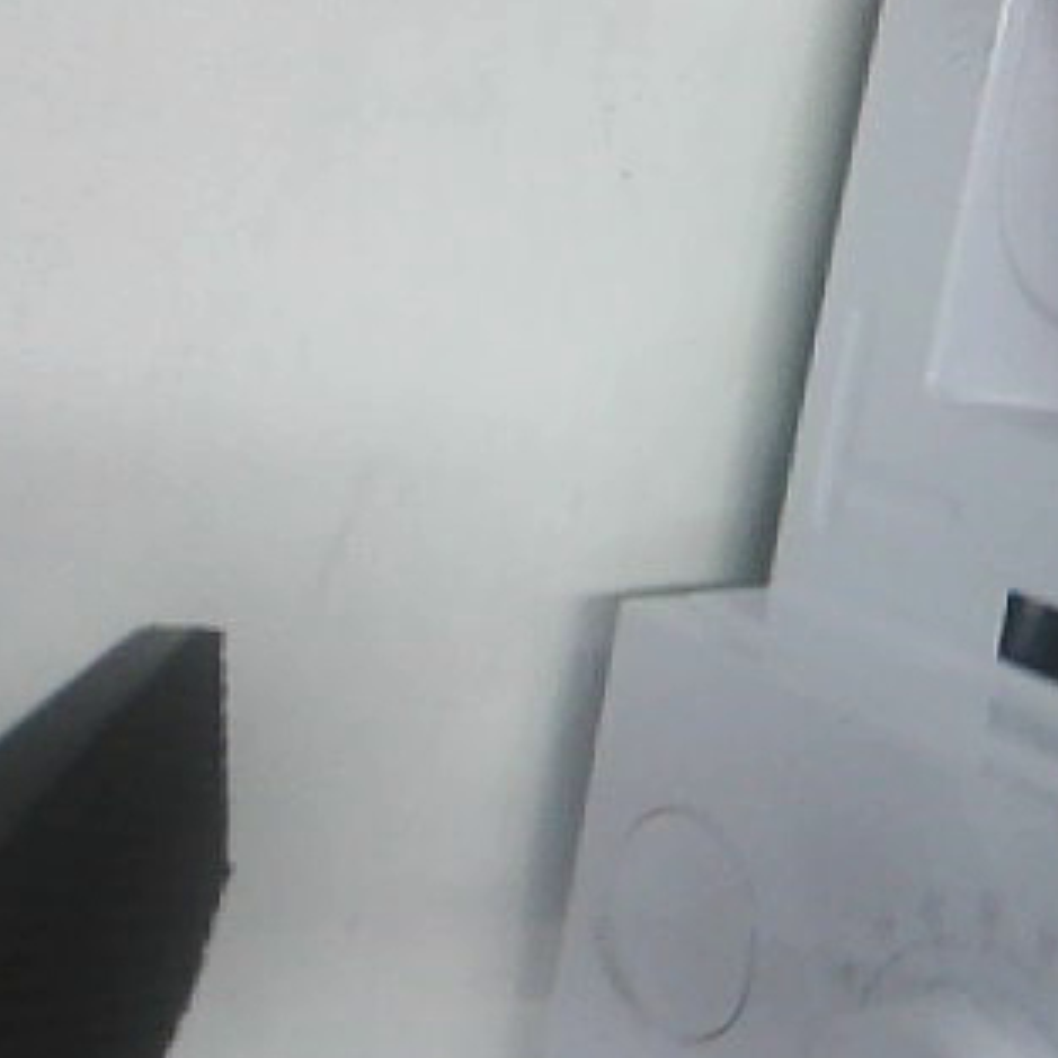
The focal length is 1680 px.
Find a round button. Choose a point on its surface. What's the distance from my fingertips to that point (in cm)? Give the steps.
Where the fingertips would meet: pixel (672, 744), depth ≈ 12.0 cm
Round button: pixel (681, 931), depth ≈ 27.8 cm
Forward = object depth - fingertip depth = 27.8 - 12.0 = 15.8 cm
Right of the fingertips ≈ 0.2 cm
Down from the fingertips ≈ 7.1 cm
Straight-line distance = sqrt(forward^2 + right^2 + down^2) = sqrt(15.8^2 + 0.2^2 + 7.1^2) = 17.3 cm
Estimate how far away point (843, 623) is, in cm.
26.1
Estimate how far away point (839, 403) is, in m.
0.281
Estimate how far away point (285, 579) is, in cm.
27.1
